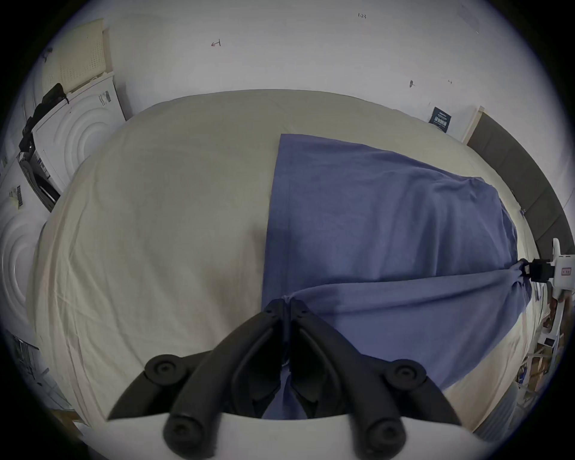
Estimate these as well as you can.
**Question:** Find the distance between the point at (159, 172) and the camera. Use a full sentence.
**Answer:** The estimated depth of the point at (159, 172) from the camera is 0.202 m.

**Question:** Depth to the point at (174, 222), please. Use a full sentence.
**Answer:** Judging by eye, the point at (174, 222) is 0.155 m from the camera.

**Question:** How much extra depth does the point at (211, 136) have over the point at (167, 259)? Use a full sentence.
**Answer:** The point at (211, 136) is more remote from the camera than the point at (167, 259) by 0.127 m.

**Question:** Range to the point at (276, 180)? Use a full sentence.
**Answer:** The estimated depth of the point at (276, 180) from the camera is 0.193 m.

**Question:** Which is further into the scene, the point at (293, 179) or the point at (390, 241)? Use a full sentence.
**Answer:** In this photo, of the point at (293, 179) and the point at (390, 241), the more distant one is the point at (293, 179).

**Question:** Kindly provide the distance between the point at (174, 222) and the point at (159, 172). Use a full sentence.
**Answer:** In the real scene, the point at (174, 222) and the point at (159, 172) are separated by 0.119 m, point to point.

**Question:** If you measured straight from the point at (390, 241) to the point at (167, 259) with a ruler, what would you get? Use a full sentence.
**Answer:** From the point at (390, 241) to the point at (167, 259) it is 0.228 m.

